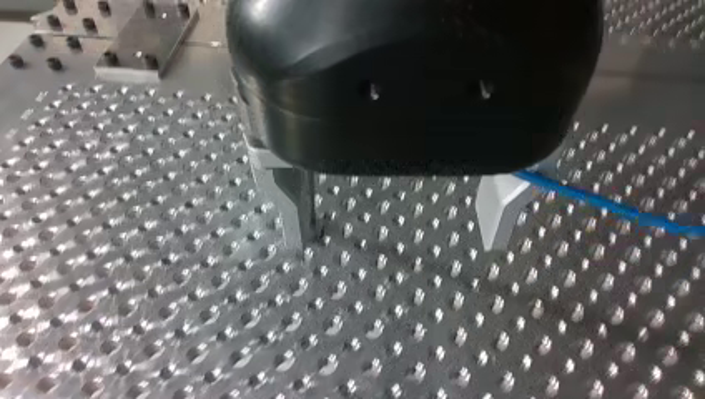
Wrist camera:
Q: Compute the depth difference, the point at (571, 231) minus the point at (516, 338). Report lengths in m. A rough figure will do.
A: 0.05 metres
Q: Compute the depth difference, the point at (654, 153) minus the point at (459, 251). Report lengths in m. A rough figure will do.
A: 0.06 metres
Q: Give an estimate of the distance between the point at (654, 153) and the point at (459, 251). Report lengths in m. A rough figure will do.
A: 0.17 metres
Q: From the camera, how far is the point at (596, 261), in m? A rough figure will do.
A: 0.28 metres
Q: Compute the depth of the point at (448, 216) in camera coordinates. Report lengths in m. A rough figure will do.
A: 0.29 metres
Q: The point at (115, 221) is how far from the camera, in m? A rough figure will do.
A: 0.28 metres
